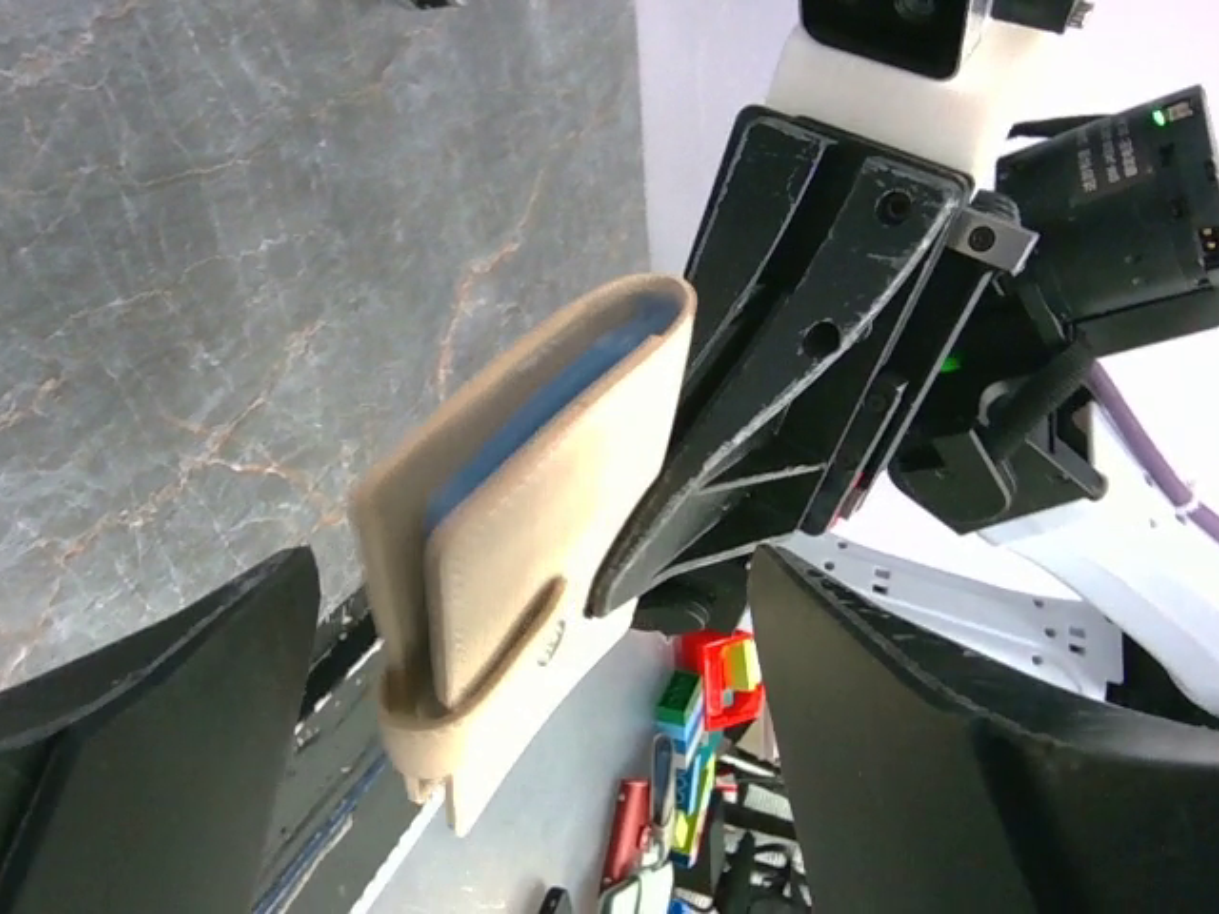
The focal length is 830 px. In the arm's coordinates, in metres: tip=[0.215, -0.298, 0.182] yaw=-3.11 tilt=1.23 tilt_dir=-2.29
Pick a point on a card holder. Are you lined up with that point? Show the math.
Card holder: at (492, 509)
Spot straight below the gripper: (531, 562)
Offset right in the image ≈ -0.030 m
Offset up in the image ≈ 0.015 m
Image right, in the arm's axes = (cos(yaw), sin(yaw)) = (cos(-3.11), sin(-3.11)) = (-1.000, -0.032)
Image up, in the arm's axes = (-sin(yaw), cos(yaw)) = (0.032, -1.000)
Move = offset right * image right + offset up * image up = -0.030 * (-1.000, -0.032) + 0.015 * (0.032, -1.000) = (0.030, -0.014) m
Goal = tip + move = (0.215, -0.298) + (0.030, -0.014) = (0.245, -0.312) m
Distance to move = sqrt(0.030^2 + (-0.014)^2) = 0.033 m
Lined up (within 0.02 m)? 0.033 >= 0.02, so no
